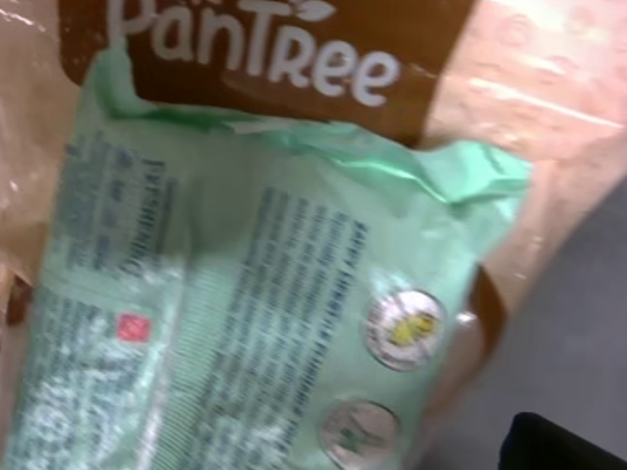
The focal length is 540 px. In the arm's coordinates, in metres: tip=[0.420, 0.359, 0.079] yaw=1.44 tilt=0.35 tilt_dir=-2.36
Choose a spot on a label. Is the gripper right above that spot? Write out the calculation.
Label: pixel (298, 32)
Spot straight below the gripper: (231, 438)
Error right in the image ~ 0.006 m
Error up in the image ~ 0.069 m
Image right, in the arm's axes = (cos(yaw), sin(yaw)) = (cos(1.44), sin(1.44)) = (0.130, 0.991)
Image up, in the arm's axes = (-sin(yaw), cos(yaw)) = (-0.991, 0.130)
Move = error right * image right + error up * image up = 0.006 * (0.130, 0.991) + 0.069 * (-0.991, 0.130) = (-0.068, 0.015) m
Goal = tip + move = (0.420, 0.359) + (-0.068, 0.015) = (0.352, 0.374) m
Length of the move = sqrt((-0.068)**2 + 0.015**2) = 0.070 m
Lined up (within 0.02 m)? 0.070 >= 0.02, so no
